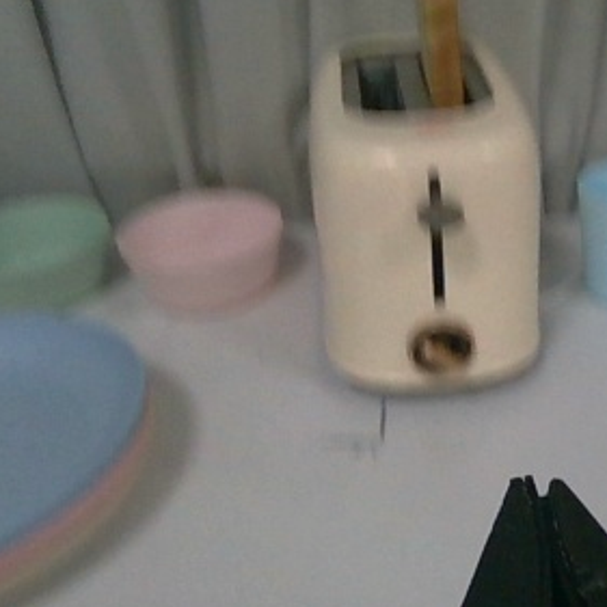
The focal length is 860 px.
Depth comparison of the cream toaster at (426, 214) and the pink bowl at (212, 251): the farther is the pink bowl.
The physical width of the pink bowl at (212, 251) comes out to 11.4 cm.
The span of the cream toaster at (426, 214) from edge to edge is 12.6 cm.
